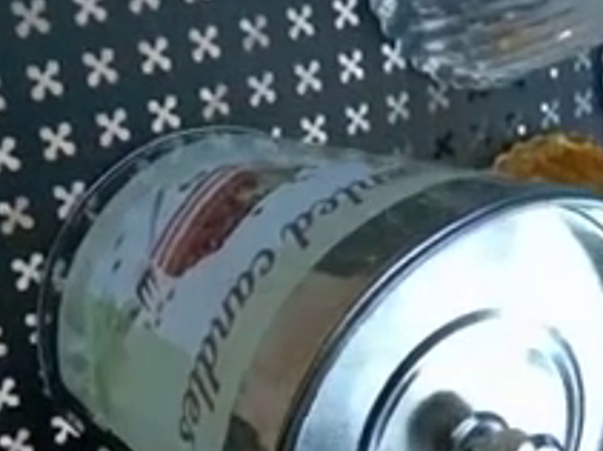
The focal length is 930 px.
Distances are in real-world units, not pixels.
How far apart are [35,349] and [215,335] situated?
65mm

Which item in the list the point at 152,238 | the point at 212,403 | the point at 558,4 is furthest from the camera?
the point at 558,4

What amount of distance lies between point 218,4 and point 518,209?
9.1 centimetres

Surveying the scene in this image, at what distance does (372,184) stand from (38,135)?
0.070 metres

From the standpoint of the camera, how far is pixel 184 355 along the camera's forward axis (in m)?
0.130

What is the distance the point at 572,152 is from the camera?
230mm

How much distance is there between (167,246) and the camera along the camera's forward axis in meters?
0.149

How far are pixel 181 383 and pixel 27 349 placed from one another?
0.059 m

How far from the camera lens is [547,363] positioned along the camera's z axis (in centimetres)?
12.9

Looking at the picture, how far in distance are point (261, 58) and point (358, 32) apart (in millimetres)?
25

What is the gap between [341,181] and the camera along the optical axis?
5.41 inches

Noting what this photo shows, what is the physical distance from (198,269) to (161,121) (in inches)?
2.09

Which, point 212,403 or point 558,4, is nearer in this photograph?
point 212,403

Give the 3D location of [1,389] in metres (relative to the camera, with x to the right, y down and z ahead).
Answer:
(-0.059, 0.032, 0.172)

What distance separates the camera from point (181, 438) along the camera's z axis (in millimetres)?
126

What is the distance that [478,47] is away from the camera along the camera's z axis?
0.205 metres

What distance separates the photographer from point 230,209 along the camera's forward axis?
0.478 ft

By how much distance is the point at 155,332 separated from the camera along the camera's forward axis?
139 mm

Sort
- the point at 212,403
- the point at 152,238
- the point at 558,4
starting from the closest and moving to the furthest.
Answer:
the point at 212,403 < the point at 152,238 < the point at 558,4

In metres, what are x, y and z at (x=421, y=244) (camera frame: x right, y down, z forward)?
(0.014, 0.003, 0.112)

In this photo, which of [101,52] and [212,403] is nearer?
[212,403]

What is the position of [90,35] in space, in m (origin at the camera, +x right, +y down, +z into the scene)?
(-0.040, -0.035, 0.172)
